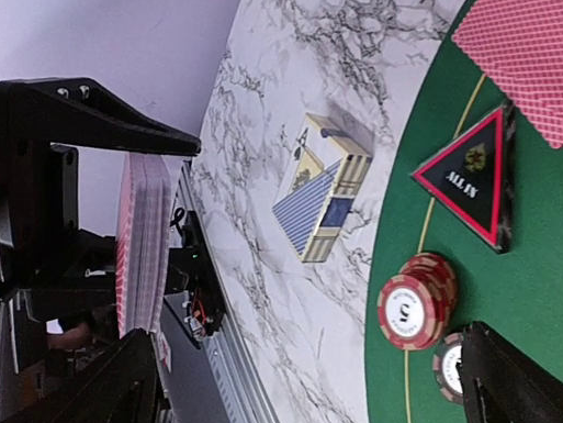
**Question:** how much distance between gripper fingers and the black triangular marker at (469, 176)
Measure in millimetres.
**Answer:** 114 millimetres

